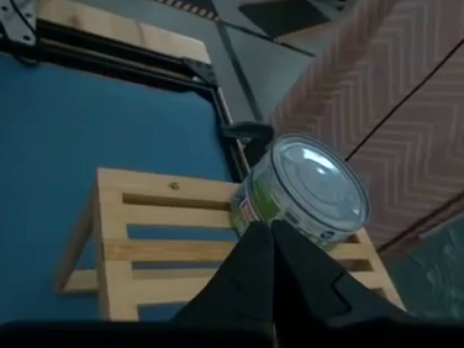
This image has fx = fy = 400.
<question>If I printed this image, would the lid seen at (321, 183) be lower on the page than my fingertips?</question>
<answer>No.</answer>
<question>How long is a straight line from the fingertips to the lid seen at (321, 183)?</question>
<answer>Distance is 179 mm.</answer>
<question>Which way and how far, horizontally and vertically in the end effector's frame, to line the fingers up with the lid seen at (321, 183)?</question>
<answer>The gripper should go 55 mm to the right and 50 mm down.</answer>
